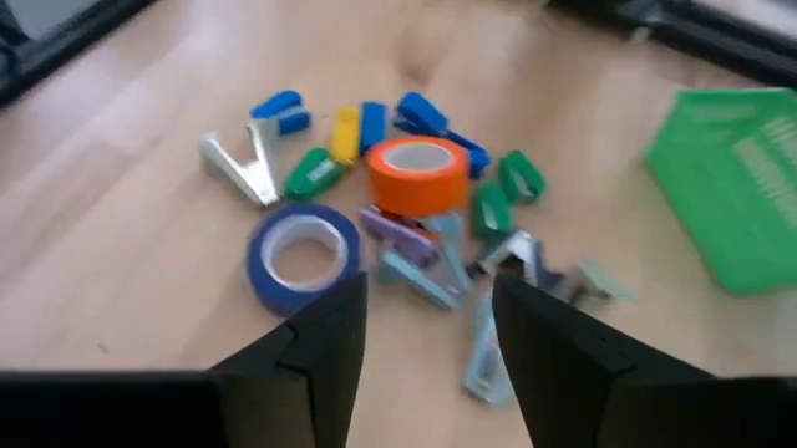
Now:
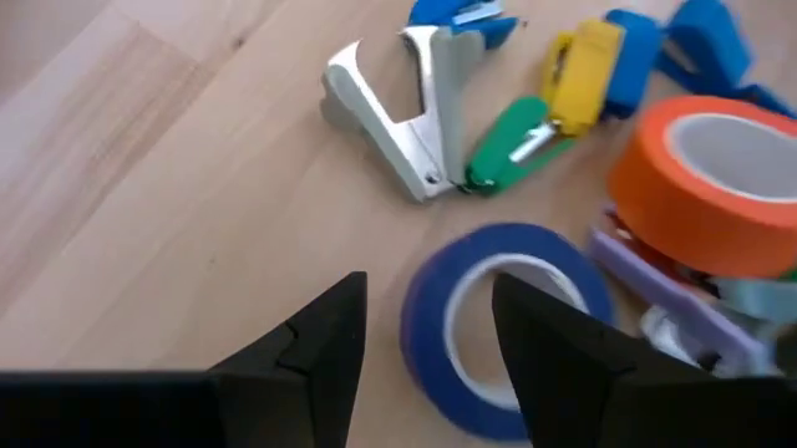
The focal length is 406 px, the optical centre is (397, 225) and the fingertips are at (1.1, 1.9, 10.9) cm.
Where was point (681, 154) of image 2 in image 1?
[391, 162]
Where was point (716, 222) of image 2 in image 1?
[408, 187]
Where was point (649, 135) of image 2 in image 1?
[374, 155]
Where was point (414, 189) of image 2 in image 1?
[255, 200]
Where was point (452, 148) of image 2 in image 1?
[275, 177]
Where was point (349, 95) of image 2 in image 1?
[213, 155]
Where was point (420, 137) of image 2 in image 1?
[257, 174]
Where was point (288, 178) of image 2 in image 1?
[183, 206]
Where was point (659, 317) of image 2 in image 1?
[390, 243]
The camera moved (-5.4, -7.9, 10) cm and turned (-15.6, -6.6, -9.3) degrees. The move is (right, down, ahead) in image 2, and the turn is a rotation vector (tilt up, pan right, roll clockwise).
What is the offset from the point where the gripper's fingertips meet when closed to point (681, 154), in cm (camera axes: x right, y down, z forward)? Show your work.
In image 1: (391, 162)
Lens distortion: small
With the camera's turn undone = (391, 162) rotated by (15.6, 6.6, 9.3) degrees = (460, 44)
Disparity in x = 460 - 681 = -221 px
Pixels from centre = 460 - 397 = 63 px
Depth = (focal length * move right - pixels from centre * move ahead) / disparity = (406 * (-5.4) - 63 * 10) / (-221) = (-2192.4 - 630) / (-221) = -2822.4 / (-221) = 12.8 cm
Right of the camera ~ 9.1 cm
Down from the camera ~ -2.2 cm
Offset = (right, down, depth) - fingertips = (9.1, -2.2, 12.8) - (1.1, 1.9, 10.9) = (8.0, -4.1, 1.9) cm
Between the fingers? no
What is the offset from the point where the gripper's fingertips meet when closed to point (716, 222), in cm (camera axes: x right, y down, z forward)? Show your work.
In image 1: (408, 187)
Lens distortion: small
With the camera's turn undone = (408, 187) rotated by (15.6, 6.6, 9.3) degrees = (473, 75)
Disparity in x = 473 - 716 = -243 px
Pixels from centre = 473 - 397 = 76 px
Depth = (focal length * move right - pixels from centre * move ahead) / disparity = (406 * (-5.4) - 76 * 10) / (-243) = (-2192.4 - 760) / (-243) = -2952.4 / (-243) = 12.1 cm
Right of the camera ~ 9.7 cm
Down from the camera ~ -0.1 cm
Offset = (right, down, depth) - fingertips = (9.7, -0.1, 12.1) - (1.1, 1.9, 10.9) = (8.6, -2.0, 1.2) cm
Between the fingers? no
